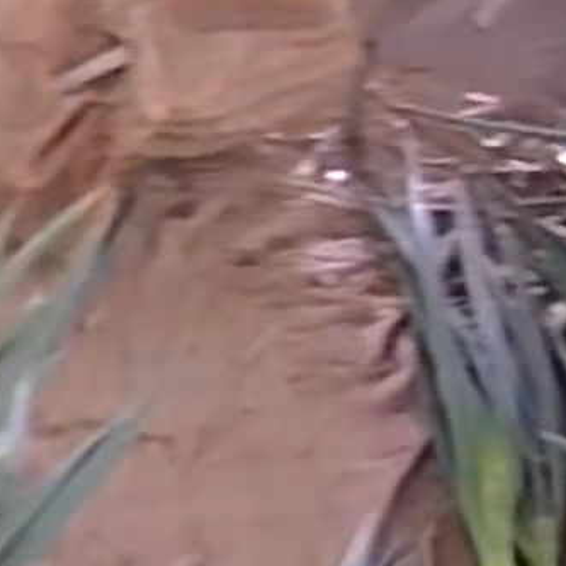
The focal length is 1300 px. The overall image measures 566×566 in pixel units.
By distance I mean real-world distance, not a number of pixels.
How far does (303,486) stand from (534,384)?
24.1 cm

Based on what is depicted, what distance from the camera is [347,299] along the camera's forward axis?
1339 mm

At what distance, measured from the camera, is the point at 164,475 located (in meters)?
1.129

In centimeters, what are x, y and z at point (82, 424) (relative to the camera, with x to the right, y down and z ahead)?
(-18.6, 13.0, 123.2)

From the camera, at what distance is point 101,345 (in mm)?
1353

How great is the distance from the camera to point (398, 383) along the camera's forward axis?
1289 millimetres

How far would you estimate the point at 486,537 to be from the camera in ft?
3.537

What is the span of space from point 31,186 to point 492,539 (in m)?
0.580

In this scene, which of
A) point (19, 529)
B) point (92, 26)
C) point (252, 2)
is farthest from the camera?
point (252, 2)

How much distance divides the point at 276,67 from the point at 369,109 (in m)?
0.213

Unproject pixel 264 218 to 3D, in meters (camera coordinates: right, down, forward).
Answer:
(-0.021, -0.072, 1.446)

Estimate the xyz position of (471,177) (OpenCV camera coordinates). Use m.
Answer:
(0.211, -0.118, 1.440)

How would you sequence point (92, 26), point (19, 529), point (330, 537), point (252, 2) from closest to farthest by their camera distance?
1. point (19, 529)
2. point (330, 537)
3. point (92, 26)
4. point (252, 2)

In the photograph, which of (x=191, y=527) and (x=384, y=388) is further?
(x=384, y=388)

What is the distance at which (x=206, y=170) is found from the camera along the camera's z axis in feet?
4.903

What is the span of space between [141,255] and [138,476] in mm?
373

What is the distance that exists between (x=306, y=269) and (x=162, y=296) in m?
0.156

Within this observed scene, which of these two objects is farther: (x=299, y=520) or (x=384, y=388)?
(x=384, y=388)

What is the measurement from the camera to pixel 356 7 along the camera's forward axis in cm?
147.0

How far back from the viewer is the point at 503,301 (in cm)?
130.1

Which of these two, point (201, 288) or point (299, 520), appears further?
point (201, 288)

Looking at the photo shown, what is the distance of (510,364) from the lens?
1.233 metres

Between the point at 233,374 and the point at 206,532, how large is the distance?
17.8 cm
